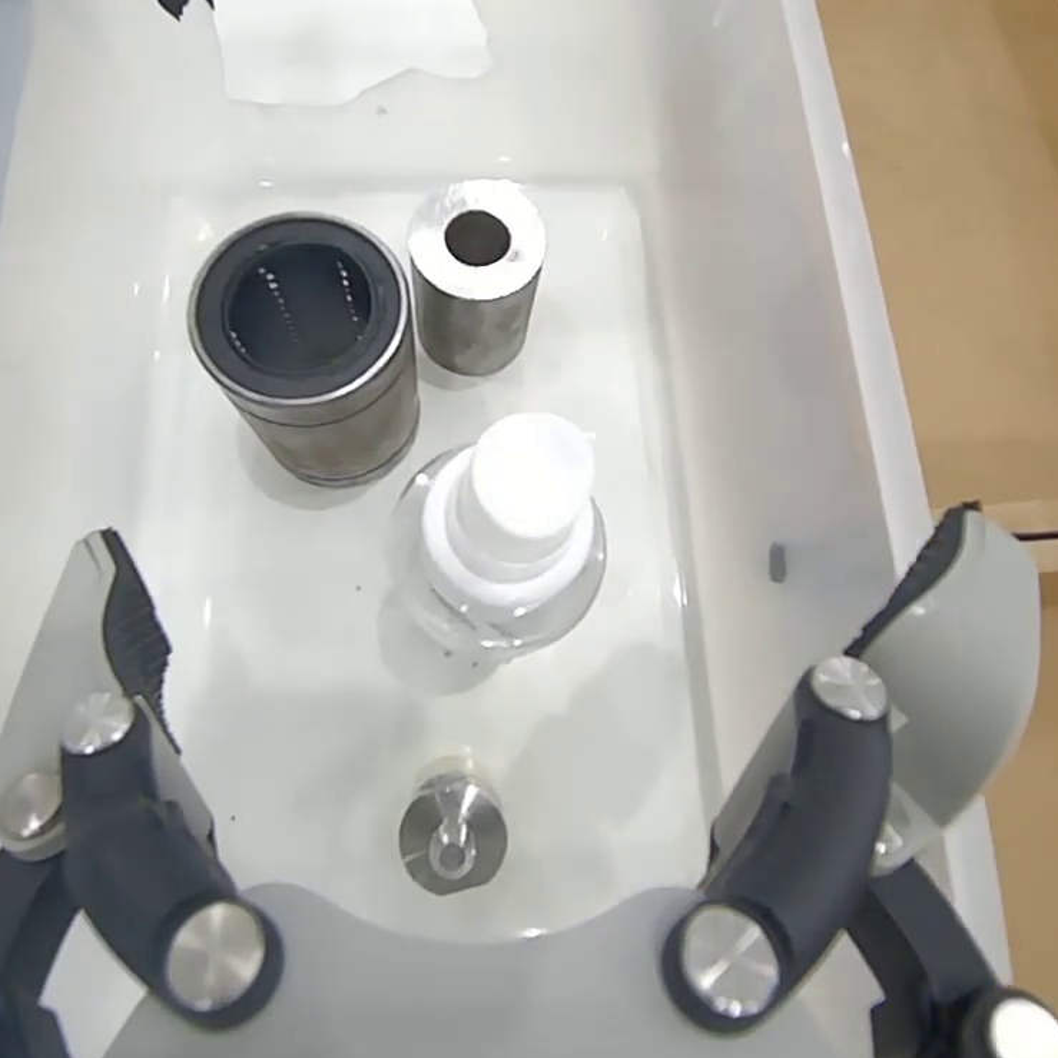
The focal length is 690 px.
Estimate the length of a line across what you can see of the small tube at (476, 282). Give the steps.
Physical size ≈ 5.9 cm
Endpoints: (476, 181), (476, 375)
Size in pixels = 375 - 181 = 194 px
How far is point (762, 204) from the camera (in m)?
0.171
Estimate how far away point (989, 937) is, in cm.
10.7
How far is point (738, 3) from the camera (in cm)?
17.5
